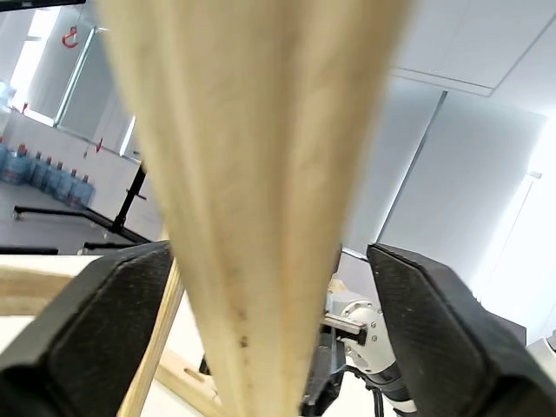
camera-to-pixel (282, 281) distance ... 0.072 meters
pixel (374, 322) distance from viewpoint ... 0.259 meters
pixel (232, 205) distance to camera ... 0.060 meters
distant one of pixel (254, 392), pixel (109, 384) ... pixel (254, 392)
